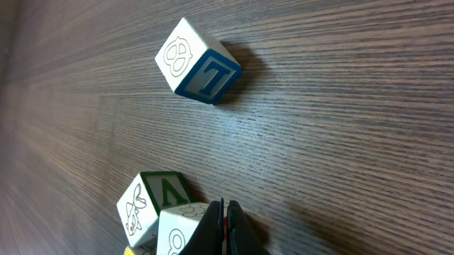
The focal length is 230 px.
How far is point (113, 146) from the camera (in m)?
0.207
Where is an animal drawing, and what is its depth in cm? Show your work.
Pixel: (139, 202)
Edges: (135, 232), (136, 186)
Size in pixels = √((136 - 135)² + (232 - 186)²) = 46 px
True size ≈ 2.4 cm
Depth = focal length × true size / size in pixels = 230 × 2.4 / 46 = 12.0 cm
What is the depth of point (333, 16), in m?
0.103
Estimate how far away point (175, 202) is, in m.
0.127
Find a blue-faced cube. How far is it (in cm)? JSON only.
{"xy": [201, 69], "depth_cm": 11.4}
